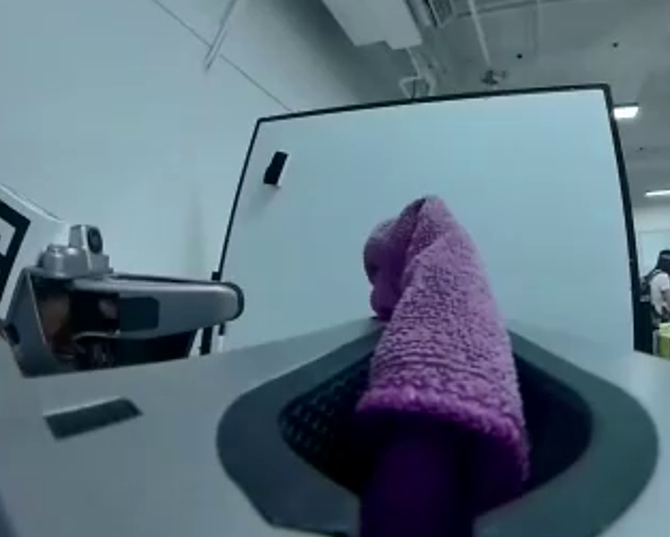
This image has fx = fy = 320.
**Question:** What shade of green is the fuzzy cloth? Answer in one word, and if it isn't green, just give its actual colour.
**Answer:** Purple

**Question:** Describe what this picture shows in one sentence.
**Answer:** A fuzzy purple cloth stands up in front of a black-framed whiteboard in a room with white walls, with a grey mechanical part to the left.

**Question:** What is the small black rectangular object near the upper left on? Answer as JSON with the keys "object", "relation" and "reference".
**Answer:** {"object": "small black rectangular object", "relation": "on", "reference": "whiteboard"}

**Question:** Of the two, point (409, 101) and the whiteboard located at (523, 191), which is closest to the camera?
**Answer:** Point (409, 101) and the whiteboard located at (523, 191) differ in depth, and the closer of them is the whiteboard located at (523, 191).

